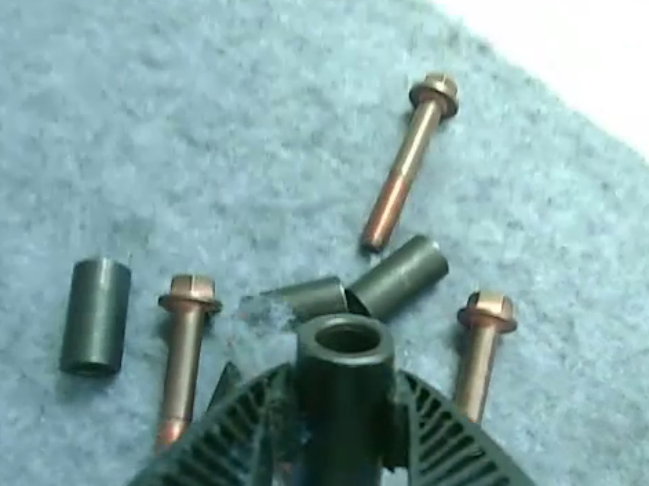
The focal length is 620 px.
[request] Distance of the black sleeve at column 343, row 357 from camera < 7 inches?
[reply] yes
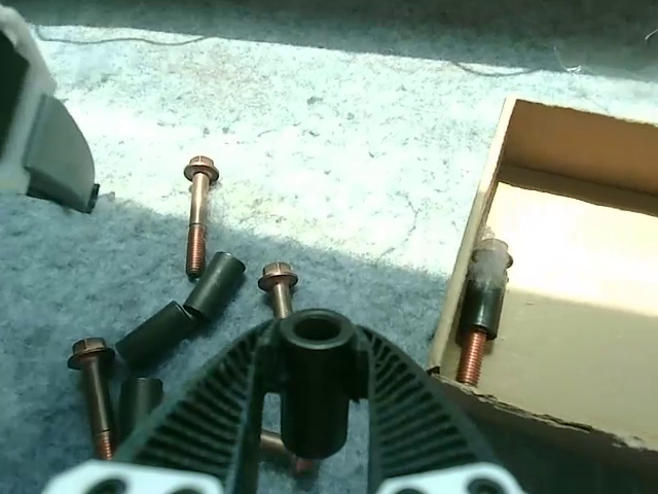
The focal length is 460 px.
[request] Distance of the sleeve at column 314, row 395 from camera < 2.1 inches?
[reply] no
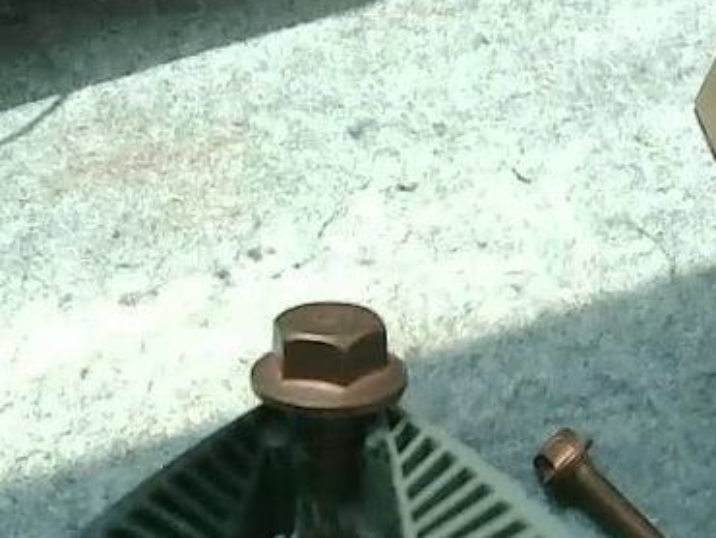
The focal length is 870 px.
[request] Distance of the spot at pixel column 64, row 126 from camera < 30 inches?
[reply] yes
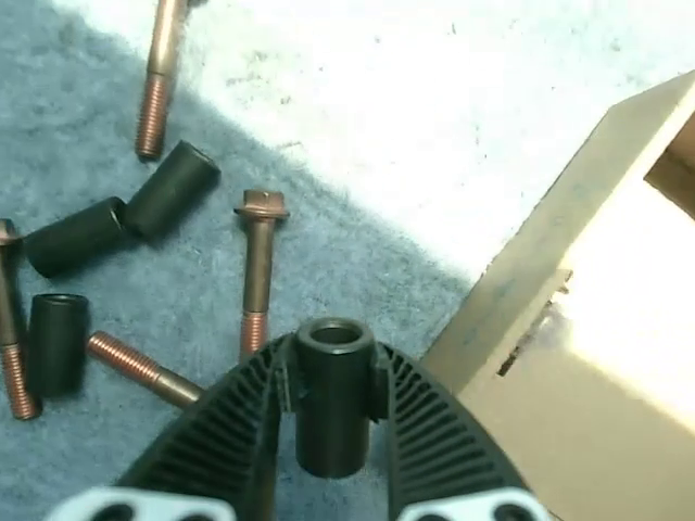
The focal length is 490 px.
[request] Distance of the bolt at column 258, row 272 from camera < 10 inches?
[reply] yes
